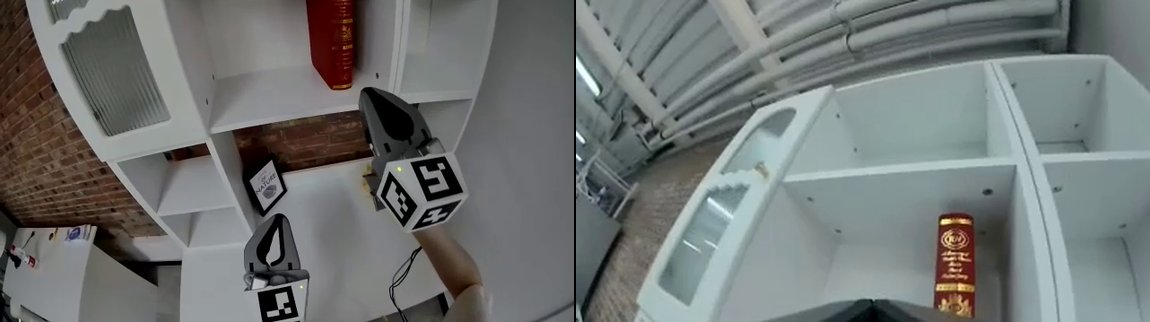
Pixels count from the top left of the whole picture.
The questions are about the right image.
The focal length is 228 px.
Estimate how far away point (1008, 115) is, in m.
0.302
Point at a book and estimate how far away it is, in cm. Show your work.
Position in the image: (954, 265)
Edge pixels: (935, 265), (975, 265)
Apparent size = 975 − 935 = 40 px
Real size ≈ 5.1 cm
Distance from the camera = focal length × real size / apparent size = 228 × 5.1 / 40 = 29.1 cm
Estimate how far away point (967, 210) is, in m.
0.338
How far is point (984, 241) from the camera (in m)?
0.395
